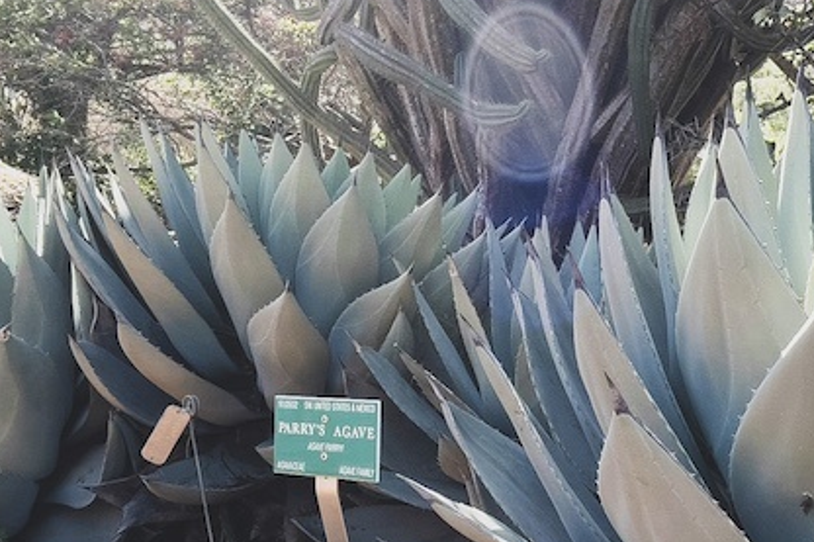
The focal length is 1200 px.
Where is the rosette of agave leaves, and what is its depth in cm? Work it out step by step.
Location: (259, 290)
Edge pixels: (77, 331), (511, 243)
Span in pixels = √((511 − 77)² + (331 − 243)²) = 443 px
True span ≈ 58.9 cm
Depth = focal length × true span ÷ span in pixels = 1200 × 58.9 ÷ 443 = 159.5 cm
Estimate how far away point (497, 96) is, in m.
1.908
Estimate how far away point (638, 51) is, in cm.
186.3
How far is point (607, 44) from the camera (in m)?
1.895
